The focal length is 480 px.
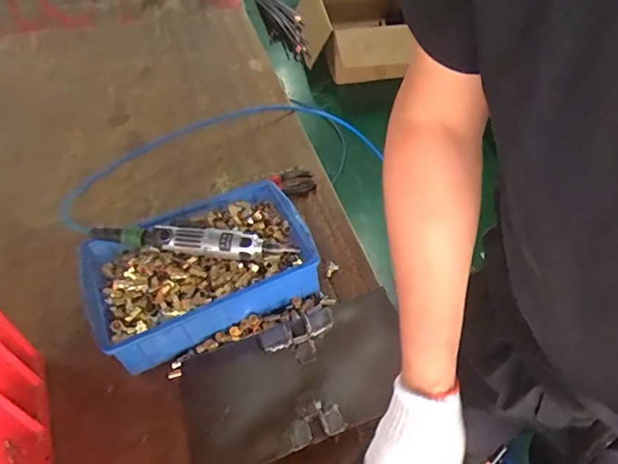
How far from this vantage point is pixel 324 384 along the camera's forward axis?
635mm

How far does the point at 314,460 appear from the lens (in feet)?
1.913

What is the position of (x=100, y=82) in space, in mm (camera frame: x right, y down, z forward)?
(-479, -355, 1256)

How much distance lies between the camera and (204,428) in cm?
63.4

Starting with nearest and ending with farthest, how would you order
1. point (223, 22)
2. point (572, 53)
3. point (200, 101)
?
point (572, 53) < point (200, 101) < point (223, 22)

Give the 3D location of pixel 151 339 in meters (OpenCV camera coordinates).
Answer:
(-0.191, 0.136, 0.660)

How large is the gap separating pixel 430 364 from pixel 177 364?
16.39 inches

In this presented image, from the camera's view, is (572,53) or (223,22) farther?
(223,22)

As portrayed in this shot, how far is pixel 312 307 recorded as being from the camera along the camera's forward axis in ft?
2.401

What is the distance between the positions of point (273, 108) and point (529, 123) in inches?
33.92

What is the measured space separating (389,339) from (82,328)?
0.437 m

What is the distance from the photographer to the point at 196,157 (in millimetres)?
986

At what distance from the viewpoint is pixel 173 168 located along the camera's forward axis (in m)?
0.950

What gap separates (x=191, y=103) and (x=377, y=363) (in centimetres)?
79.4

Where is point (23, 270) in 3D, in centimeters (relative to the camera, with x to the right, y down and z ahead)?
(-41.0, 5.6, 80.7)

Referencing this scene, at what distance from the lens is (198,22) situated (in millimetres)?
1365

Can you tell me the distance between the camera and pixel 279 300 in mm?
724

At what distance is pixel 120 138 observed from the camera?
44.30 inches

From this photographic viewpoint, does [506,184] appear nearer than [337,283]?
Yes

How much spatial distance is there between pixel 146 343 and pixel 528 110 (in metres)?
0.553

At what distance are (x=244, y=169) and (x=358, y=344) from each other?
45.6 cm

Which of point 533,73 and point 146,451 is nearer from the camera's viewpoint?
point 533,73

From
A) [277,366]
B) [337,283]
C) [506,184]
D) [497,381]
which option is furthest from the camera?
[337,283]
